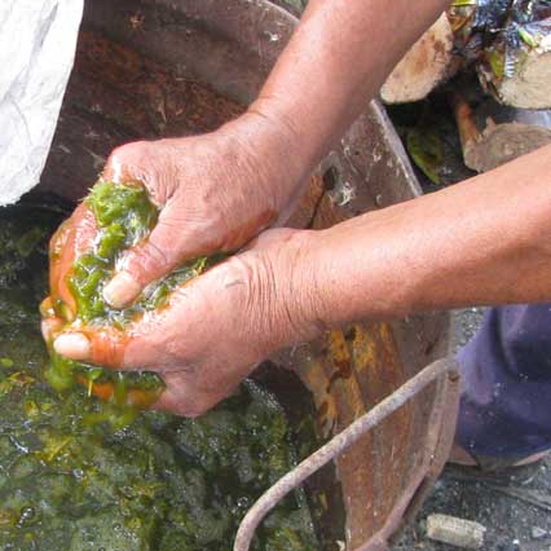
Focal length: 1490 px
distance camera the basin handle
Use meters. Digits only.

0.80

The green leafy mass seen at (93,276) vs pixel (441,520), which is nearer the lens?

green leafy mass seen at (93,276)

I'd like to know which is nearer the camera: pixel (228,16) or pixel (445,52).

pixel (228,16)

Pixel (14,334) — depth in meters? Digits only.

1.33

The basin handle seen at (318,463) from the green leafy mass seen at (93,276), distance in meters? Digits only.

0.27

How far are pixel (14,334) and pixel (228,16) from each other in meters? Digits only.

0.34

